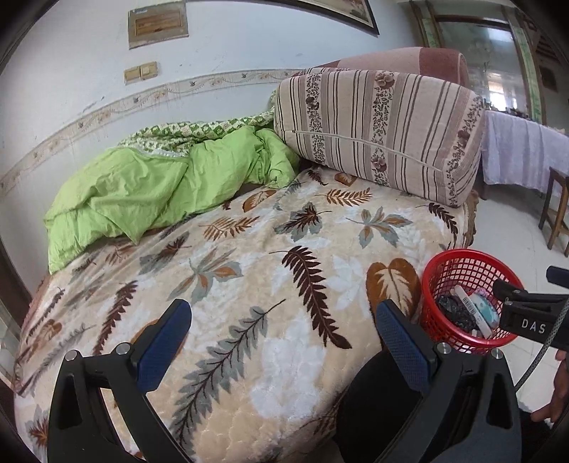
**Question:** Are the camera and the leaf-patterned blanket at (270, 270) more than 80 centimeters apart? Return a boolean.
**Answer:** False

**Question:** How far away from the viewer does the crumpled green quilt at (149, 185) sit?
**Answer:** 61.2 centimeters.

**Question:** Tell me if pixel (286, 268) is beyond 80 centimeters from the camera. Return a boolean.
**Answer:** False

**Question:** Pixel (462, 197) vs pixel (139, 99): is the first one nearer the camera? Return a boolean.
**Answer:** True

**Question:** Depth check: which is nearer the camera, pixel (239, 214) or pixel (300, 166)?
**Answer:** Pixel (239, 214).

